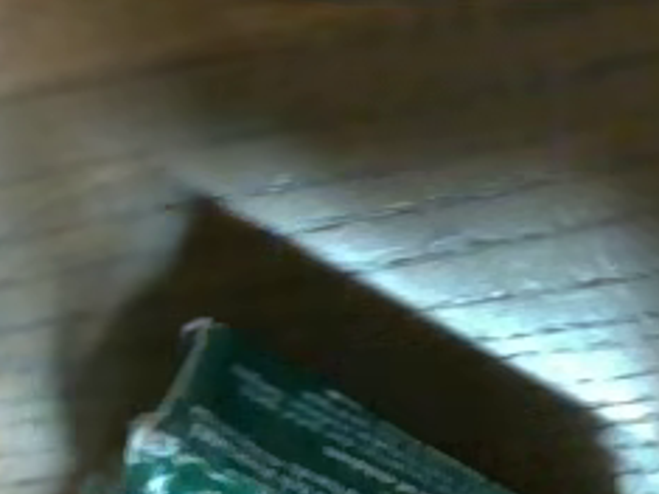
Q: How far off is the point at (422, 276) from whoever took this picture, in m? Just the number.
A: 0.101
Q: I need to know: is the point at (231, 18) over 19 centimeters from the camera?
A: No.
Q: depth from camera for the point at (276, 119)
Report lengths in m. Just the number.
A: 0.095
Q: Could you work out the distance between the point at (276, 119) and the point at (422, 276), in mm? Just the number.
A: 23
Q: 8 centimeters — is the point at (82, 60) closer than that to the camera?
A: No.
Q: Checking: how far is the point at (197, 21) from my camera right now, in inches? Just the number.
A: 3.6
